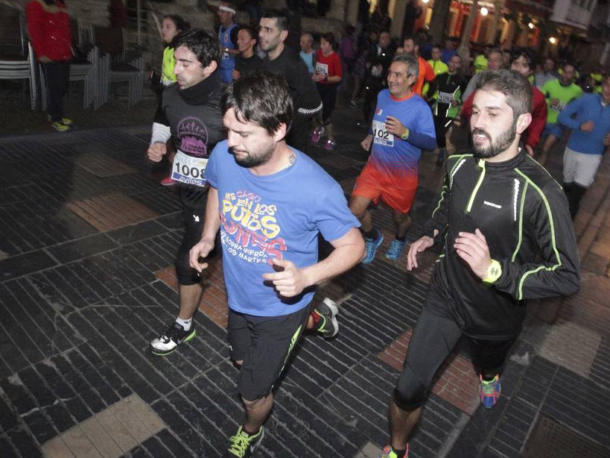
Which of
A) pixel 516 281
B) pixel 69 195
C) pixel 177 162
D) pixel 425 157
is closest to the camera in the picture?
pixel 516 281

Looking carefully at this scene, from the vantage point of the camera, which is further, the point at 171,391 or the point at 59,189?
the point at 59,189

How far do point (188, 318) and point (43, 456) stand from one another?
1.17 m

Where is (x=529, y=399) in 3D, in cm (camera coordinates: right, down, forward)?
(179, 134, 366)

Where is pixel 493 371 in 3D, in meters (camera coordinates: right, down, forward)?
(1.31, 0.98, 3.20)

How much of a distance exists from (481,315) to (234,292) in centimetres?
137

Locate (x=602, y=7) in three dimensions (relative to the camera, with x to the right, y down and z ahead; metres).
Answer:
(26.98, -20.04, 38.85)

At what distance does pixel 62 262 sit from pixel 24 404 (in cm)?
164

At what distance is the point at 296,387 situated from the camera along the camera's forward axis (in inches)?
137

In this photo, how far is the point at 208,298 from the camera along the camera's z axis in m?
4.30

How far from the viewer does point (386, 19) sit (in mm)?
16258

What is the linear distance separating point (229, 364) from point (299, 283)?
1.78m

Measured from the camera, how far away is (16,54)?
28.4ft

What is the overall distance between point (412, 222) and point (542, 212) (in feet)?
13.6

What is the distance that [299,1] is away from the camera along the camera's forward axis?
44.2 feet

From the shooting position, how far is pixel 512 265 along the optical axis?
7.37 ft

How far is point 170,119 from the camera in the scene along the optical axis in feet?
11.2

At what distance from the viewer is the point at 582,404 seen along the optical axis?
12.0 feet

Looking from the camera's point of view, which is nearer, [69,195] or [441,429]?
[441,429]

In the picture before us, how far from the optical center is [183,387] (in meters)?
3.36

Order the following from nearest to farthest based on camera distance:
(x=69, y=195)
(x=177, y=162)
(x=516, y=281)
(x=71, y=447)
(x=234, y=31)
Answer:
(x=516, y=281)
(x=71, y=447)
(x=177, y=162)
(x=69, y=195)
(x=234, y=31)

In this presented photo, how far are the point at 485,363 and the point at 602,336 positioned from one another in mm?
2391

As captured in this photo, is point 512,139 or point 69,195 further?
point 69,195
